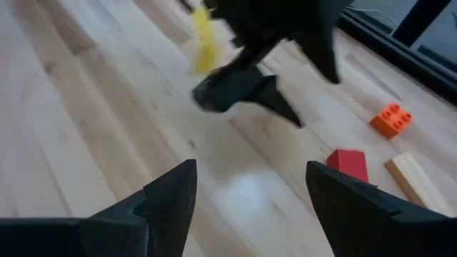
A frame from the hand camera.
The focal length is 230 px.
object width the short orange block at pixel (389, 122) (centimeters):
3.8
direct distance the short orange block at pixel (389, 122)–the smooth red rectangular block at pixel (346, 160) (centimeters):
8.4
